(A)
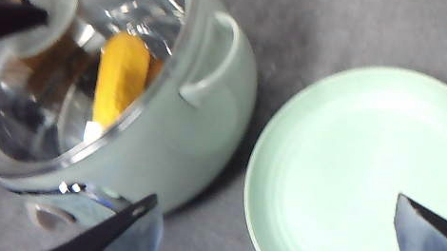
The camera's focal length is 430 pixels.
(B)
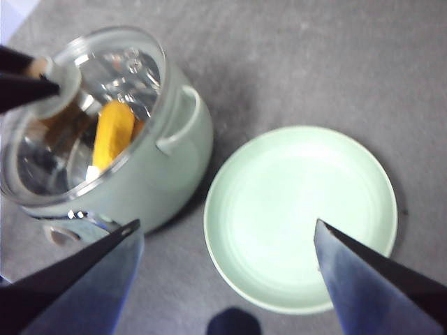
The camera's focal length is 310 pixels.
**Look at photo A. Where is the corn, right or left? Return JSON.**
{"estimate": "left"}

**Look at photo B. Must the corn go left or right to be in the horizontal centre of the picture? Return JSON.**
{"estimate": "right"}

